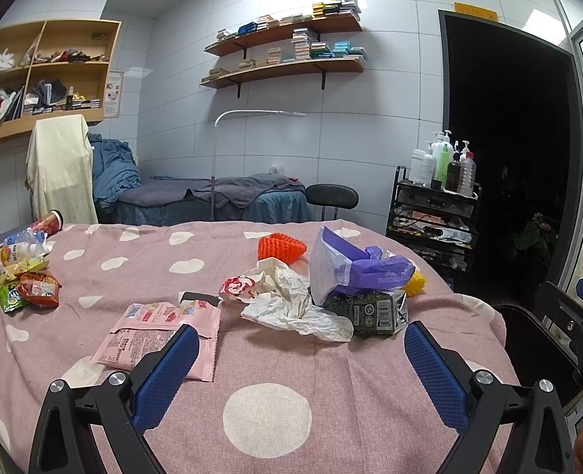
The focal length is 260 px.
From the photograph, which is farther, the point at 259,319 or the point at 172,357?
the point at 259,319

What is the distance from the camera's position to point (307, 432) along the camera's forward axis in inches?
5.42

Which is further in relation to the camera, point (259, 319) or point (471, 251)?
point (471, 251)

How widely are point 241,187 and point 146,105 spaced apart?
2300 mm

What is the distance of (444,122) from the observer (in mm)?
1129

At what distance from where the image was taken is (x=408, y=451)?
0.110m

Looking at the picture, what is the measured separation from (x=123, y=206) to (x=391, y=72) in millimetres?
1918

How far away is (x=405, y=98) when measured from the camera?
1.202m

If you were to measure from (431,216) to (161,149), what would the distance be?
8.319 feet

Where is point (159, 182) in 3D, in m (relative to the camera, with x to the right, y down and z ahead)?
(-1.132, -0.482, 1.954)

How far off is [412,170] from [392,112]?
46.0 centimetres

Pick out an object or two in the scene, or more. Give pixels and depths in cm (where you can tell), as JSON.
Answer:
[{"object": "red cup", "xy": [49, 223]}, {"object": "yellow net", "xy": [416, 283]}, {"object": "bottle", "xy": [22, 244]}, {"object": "purple plastic bag", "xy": [355, 265], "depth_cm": 23.2}, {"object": "pink spotted cloth", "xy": [260, 368], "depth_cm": 20.6}, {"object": "orange net", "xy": [281, 246]}]

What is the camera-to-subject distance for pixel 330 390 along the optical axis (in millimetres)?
177

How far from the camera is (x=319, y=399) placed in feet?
0.554

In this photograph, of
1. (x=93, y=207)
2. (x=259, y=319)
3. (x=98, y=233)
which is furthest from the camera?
(x=93, y=207)

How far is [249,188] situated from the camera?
1152 millimetres

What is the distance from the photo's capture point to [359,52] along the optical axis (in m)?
1.142

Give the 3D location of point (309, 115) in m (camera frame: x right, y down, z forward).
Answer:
(0.106, -0.787, 1.515)
